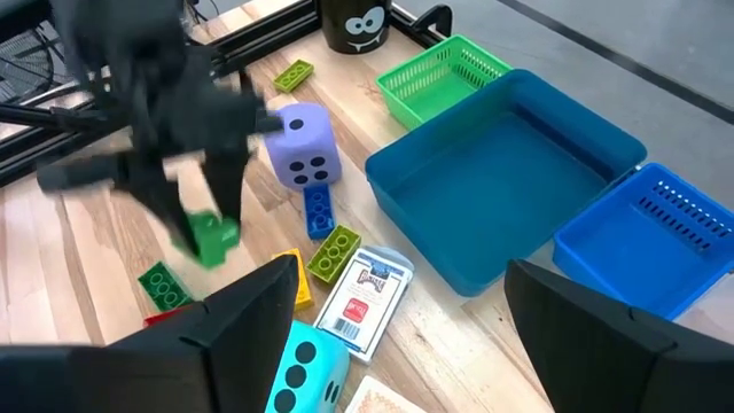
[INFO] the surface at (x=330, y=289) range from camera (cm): 41.0
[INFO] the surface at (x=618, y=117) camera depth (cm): 163.5
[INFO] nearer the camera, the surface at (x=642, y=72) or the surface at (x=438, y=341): surface at (x=438, y=341)
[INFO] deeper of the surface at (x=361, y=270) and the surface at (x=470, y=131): surface at (x=470, y=131)
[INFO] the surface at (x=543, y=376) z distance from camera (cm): 8.8
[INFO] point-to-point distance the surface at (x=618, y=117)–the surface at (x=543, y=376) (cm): 192.9
